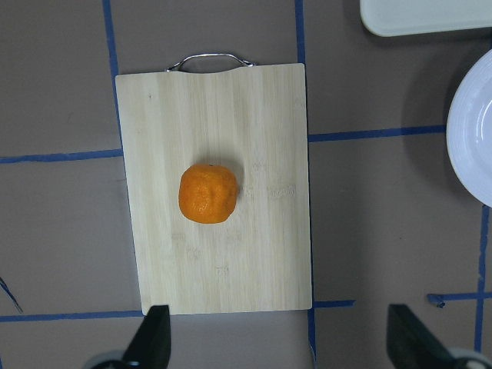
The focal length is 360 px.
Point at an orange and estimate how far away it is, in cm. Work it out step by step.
Location: (207, 186)
Edge pixels: (205, 223), (210, 165)
Apparent size = sqrt((210 - 205)^2 + (223 - 165)^2) = 58 px
True size: about 7.0 cm
Distance = focal length * true size / apparent size = 360 * 7.0 / 58 = 43.4 cm
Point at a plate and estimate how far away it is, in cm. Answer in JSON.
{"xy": [469, 131], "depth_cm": 43.8}
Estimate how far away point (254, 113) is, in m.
0.456
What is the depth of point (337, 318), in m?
0.511
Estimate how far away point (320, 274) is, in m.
0.499
